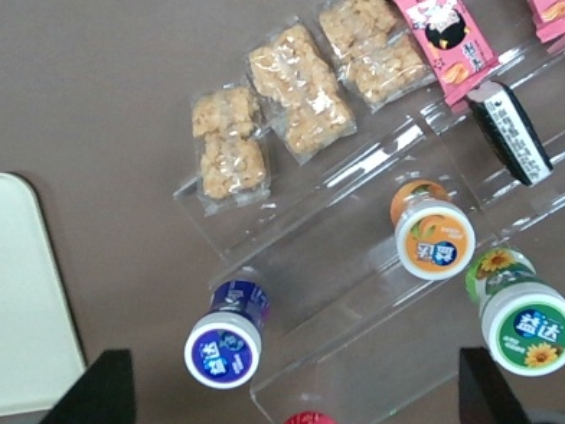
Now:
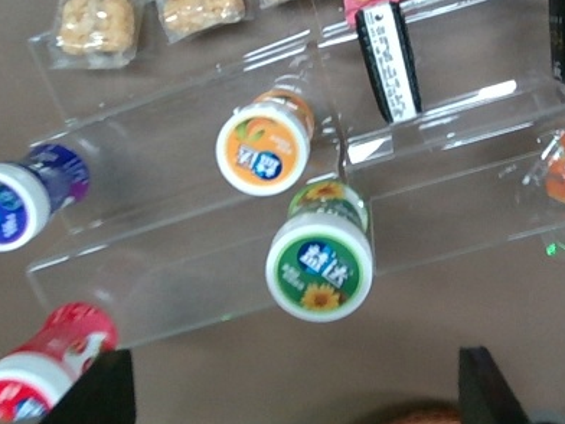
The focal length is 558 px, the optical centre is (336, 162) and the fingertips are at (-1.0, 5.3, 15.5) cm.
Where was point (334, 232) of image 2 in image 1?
[540, 298]
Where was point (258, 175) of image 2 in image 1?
[438, 263]
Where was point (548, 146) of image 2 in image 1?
out of view
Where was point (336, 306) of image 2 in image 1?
[556, 357]
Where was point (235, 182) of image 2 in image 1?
[420, 274]
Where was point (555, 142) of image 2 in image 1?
out of view
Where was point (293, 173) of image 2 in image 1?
[467, 253]
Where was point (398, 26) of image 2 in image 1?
[515, 104]
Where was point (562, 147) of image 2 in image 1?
out of view
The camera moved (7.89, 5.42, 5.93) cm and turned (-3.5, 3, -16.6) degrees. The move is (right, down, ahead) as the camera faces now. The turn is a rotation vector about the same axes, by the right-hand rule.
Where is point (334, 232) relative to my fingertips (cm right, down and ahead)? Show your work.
Match in image 1: (540, 298)
Lens distortion: small
Corrected for the turn = (540, 298) rotated by (3.5, -3, 16.6) degrees = (464, 308)
Shift in x = 464 - 334 = 130 px
Pixels from centre = 464 - 336 = 128 px
Depth = (focal length × move right - pixels from centre × move ahead) / shift = (558 × 7.89 - 128 × 5.93) / 130 = (4402.62 - 759.04) / 130 = 3643.58 / 130 = 28.0 cm
Right of the camera = (x - centre x) × depth / focal length = (334 - 336) × 28.0 / 558 = -0.1 cm
Down from the camera = (y - centre y) × depth / focal length = (232 - 162) × 28.0 / 558 = 3.5 cm
Offset = (right, down, depth) - fingertips = (-0.1, 3.5, 28.0) - (-1.0, 5.3, 15.5) = (0.9, -1.8, 12.5) cm
Between the fingers? no
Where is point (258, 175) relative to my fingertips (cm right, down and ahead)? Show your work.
Match in image 1: (438, 263)
Lens distortion: small
Corrected for the turn = (438, 263) rotated by (3.5, -3, 16.6) degrees = (380, 248)
Shift in x = 380 - 258 = 122 px
Pixels from centre = 380 - 336 = 44 px
Depth = (focal length × move right - pixels from centre × move ahead) / shift = (558 × 7.89 - 44 × 5.93) / 122 = (4402.62 - 260.92) / 122 = 4141.7 / 122 = 33.9 cm
Right of the camera = (x - centre x) × depth / focal length = (258 - 336) × 33.9 / 558 = -4.7 cm
Down from the camera = (y - centre y) × depth / focal length = (175 - 162) × 33.9 / 558 = 0.8 cm
Offset = (right, down, depth) - fingertips = (-4.7, 0.8, 33.9) - (-1.0, 5.3, 15.5) = (-3.7, -4.5, 18.4) cm
Between the fingers? no
